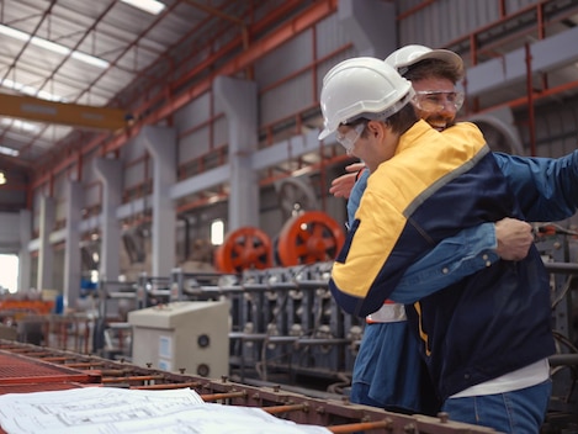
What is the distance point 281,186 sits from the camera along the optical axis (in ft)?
39.7

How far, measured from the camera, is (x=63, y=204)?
84.0 feet

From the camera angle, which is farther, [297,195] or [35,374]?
[297,195]

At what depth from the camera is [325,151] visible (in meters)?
12.8

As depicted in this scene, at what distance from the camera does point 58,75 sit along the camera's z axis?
17977 millimetres

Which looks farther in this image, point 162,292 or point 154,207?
point 154,207

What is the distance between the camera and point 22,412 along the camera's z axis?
1401mm

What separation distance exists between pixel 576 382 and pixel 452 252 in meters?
3.39

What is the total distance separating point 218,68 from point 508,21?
301 inches

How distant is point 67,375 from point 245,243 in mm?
8696

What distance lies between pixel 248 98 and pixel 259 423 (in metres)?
13.0

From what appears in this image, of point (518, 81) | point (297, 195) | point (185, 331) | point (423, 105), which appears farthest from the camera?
point (297, 195)

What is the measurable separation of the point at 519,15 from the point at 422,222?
8.41 metres

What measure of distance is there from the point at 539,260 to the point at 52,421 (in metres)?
1.21

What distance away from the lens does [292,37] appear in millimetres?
12540

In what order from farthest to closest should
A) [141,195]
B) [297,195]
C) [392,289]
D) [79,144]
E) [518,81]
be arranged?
1. [79,144]
2. [141,195]
3. [297,195]
4. [518,81]
5. [392,289]

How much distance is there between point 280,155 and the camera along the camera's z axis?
40.6 feet

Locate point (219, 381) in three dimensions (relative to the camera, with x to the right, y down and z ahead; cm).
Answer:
(-20, 47, 191)

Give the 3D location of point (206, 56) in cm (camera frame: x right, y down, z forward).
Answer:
(-195, -379, 1566)

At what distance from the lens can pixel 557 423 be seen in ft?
13.8

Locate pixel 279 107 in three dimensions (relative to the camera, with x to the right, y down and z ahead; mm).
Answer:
(-203, -2218, 13555)

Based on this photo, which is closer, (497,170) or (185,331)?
(497,170)

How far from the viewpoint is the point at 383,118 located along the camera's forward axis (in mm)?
1686
